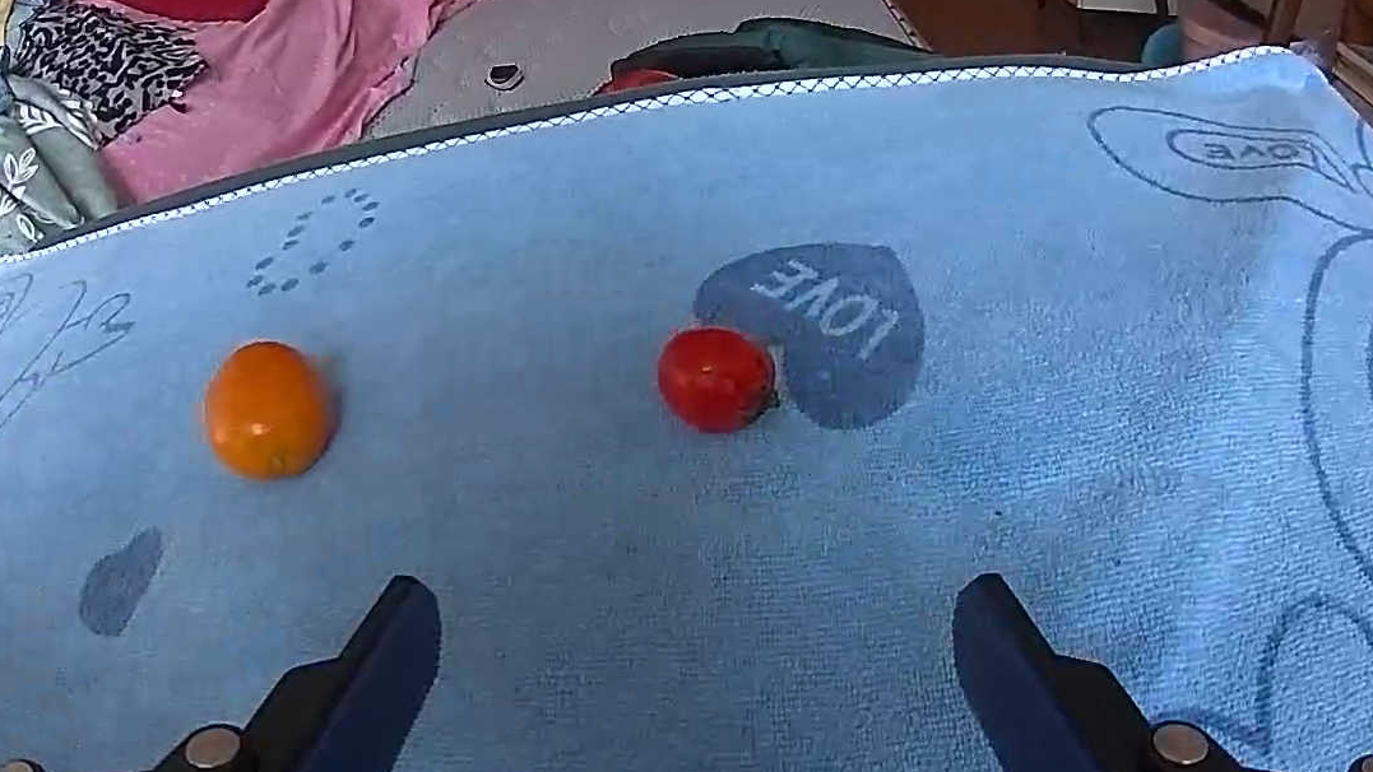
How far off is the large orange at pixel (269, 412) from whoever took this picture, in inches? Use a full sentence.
The large orange at pixel (269, 412) sits 7.2in from the camera.
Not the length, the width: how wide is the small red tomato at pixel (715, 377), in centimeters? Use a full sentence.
In reality, the small red tomato at pixel (715, 377) is 2.7cm wide.
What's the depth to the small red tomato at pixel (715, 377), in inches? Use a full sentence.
The small red tomato at pixel (715, 377) sits 7.0in from the camera.
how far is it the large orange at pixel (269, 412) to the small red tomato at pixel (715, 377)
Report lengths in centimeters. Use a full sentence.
Taking depth into account, the large orange at pixel (269, 412) and the small red tomato at pixel (715, 377) are 11.5cm apart.
